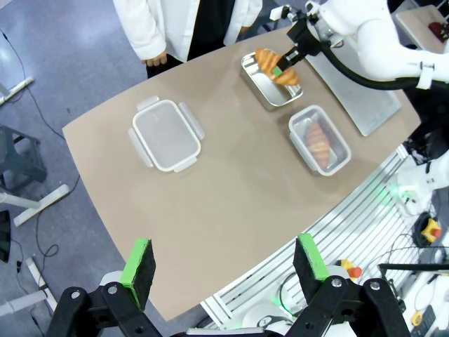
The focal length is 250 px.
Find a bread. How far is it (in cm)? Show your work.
Position in the image: (318, 145)
Opposite edges: (308, 127), (329, 162)
Size in pixels = sqrt((329 - 308)^2 + (162 - 127)^2) = 41 px
Actual size: about 12.0 cm
Distance from the camera = focal length * actual size / size in pixels = 250 * 12.0 / 41 = 73.2 cm
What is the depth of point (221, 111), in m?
0.700
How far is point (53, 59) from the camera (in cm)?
156.9
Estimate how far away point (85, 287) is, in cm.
127.3
